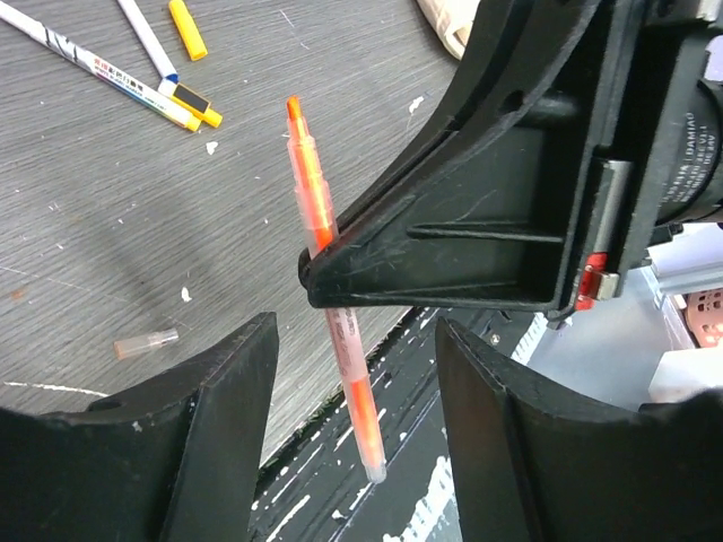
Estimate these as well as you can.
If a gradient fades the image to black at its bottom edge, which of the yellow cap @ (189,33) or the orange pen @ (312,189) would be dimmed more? the orange pen
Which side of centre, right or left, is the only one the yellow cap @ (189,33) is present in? left
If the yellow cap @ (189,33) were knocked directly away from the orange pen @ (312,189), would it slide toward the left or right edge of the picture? left
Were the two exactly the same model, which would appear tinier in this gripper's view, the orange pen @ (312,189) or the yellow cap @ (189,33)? the yellow cap
